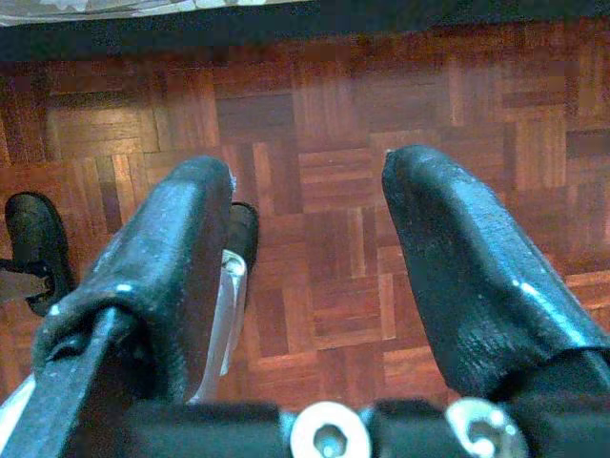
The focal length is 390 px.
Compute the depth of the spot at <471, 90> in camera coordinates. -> Its depth is about 68.9 cm.
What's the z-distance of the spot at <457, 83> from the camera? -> I'd say 68.4 cm.
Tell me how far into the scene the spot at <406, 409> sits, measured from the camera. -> Looks like 5.3 cm.
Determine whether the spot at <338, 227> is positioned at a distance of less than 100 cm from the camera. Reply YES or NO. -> YES
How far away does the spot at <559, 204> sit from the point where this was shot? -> It's roughly 73.9 cm from the lens.
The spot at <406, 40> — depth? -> 66.2 cm or so.
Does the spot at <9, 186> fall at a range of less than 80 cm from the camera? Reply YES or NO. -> YES
